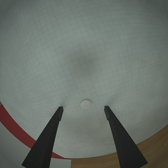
The camera's distance to the coin at x=85, y=104 comes out to 14 cm.
A straight line from the spot at x=26, y=36 to the spot at x=98, y=68 would be 14 cm long.
In this image, the depth of the spot at x=43, y=48 is roughly 10 cm.
Depth-wise, the spot at x=55, y=143 exceeds the spot at x=26, y=36 by 13 cm.
The camera's distance to the spot at x=103, y=7 comes out to 7 cm.
The spot at x=31, y=22 lies at roughly 8 cm from the camera.
The spot at x=118, y=82 has a depth from the camera of 12 cm.
